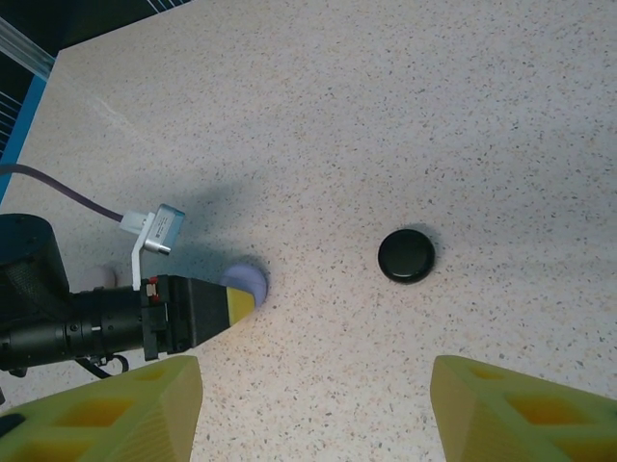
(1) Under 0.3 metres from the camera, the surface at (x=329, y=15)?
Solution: No.
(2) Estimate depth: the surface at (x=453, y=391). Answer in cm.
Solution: 8.0 centimetres.
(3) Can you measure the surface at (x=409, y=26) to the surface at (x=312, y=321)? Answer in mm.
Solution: 350 millimetres.
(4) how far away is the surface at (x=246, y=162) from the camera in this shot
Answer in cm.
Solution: 45.8 centimetres.
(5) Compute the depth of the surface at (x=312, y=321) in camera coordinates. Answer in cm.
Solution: 35.6 centimetres.
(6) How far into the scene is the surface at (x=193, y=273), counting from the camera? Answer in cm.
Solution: 43.1 centimetres.
